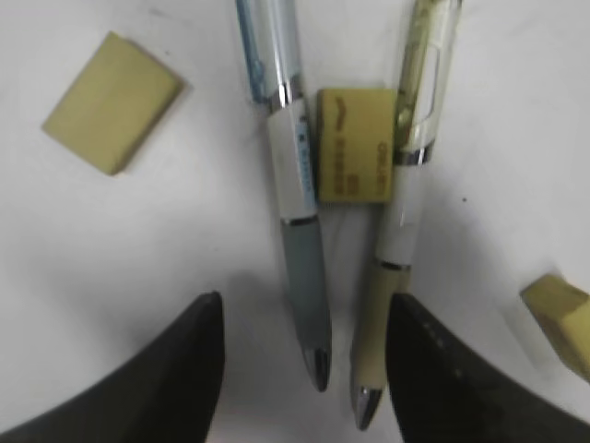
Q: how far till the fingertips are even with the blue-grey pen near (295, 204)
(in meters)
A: Ignoring sideways offset, the blue-grey pen near (295, 204) is ahead of the fingertips along the approach axis by 0.028 meters.
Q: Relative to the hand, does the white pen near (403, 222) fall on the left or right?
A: The lateral correction needed for the white pen near (403, 222) is to the right.
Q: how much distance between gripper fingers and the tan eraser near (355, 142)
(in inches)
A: From the end effector fingertips to the tan eraser near (355, 142) it is 2.3 inches.
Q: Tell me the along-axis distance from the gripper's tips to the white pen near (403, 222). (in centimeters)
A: The axial distance from the jaws to the white pen near (403, 222) is 3.3 centimeters.
